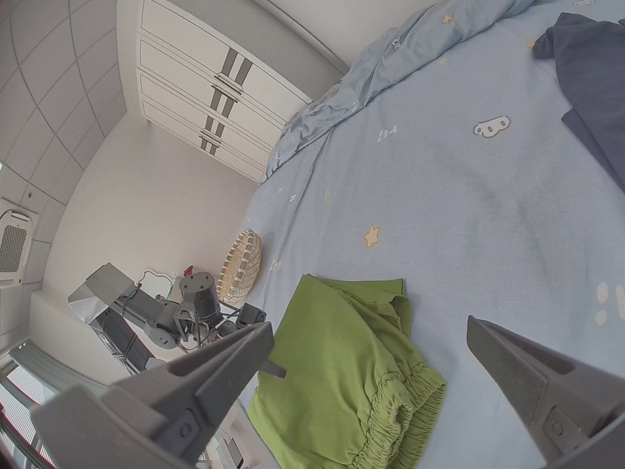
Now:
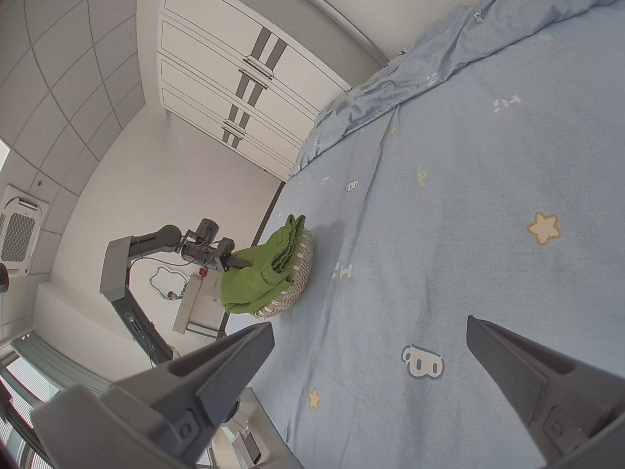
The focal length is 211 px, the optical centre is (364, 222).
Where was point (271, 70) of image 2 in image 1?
[240, 85]
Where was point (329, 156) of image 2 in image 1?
[286, 169]
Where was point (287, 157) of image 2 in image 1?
[260, 161]
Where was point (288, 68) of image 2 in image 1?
[255, 84]
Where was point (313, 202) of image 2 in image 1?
[270, 210]
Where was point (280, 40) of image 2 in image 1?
[246, 60]
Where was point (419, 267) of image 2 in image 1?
[311, 261]
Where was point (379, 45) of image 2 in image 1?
[340, 56]
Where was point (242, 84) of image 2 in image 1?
[216, 98]
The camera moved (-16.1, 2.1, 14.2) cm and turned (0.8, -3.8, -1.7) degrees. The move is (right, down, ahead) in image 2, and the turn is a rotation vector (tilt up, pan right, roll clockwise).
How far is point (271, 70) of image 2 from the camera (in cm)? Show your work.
Same point in image 1: (240, 85)
Lens distortion: too large to triangulate
Estimated depth: about 113.2 cm
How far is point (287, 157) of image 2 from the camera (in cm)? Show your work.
Same point in image 1: (260, 161)
Lens distortion: too large to triangulate
Estimated depth: about 200.2 cm
